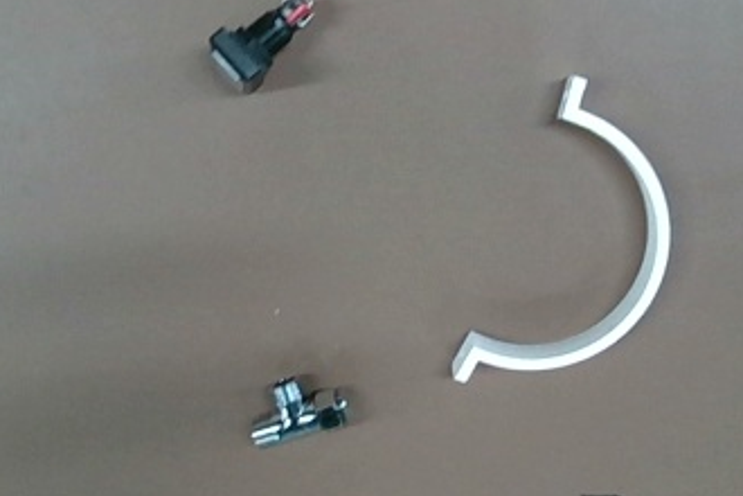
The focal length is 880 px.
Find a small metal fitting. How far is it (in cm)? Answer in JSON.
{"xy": [300, 415], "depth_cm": 53.9}
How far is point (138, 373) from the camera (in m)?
0.555
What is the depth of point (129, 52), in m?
0.532
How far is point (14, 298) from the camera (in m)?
0.553
